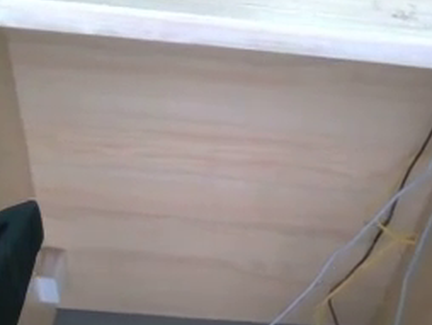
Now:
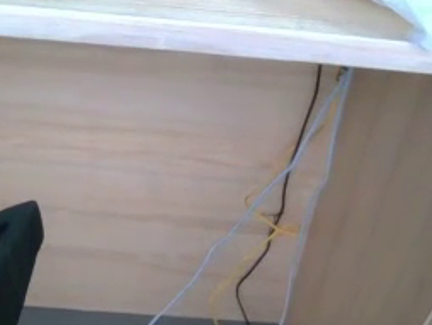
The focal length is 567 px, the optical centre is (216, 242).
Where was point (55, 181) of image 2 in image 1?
[169, 190]
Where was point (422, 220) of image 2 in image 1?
out of view
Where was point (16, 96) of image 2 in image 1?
[147, 106]
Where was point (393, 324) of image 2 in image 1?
out of view
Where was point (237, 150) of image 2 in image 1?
[357, 160]
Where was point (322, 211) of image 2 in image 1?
out of view
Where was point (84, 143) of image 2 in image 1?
[206, 153]
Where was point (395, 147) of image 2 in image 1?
out of view
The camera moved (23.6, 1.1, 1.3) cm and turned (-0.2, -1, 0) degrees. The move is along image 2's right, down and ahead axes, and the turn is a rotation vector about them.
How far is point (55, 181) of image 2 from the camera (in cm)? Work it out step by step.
In image 1: (169, 190)
Lens distortion: small
With the camera's turn undone = (169, 190) rotated by (0.2, 1, 0) degrees = (179, 188)
Parallax in x = 179 - 55 = 124 px
Pixels from centre = 179 - 216 = -37 px
Depth = (focal length * move right - pixels from centre * move ahead) / parallax = (567 * 23.6 - (-37) * 1.3) / 124 = (13381.2 - (-48.1)) / 124 = 13429.3 / 124 = 108.3 cm
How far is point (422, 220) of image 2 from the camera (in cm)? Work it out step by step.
In image 1: out of view, so can't triangulate
Estimated depth ~ 58.0 cm
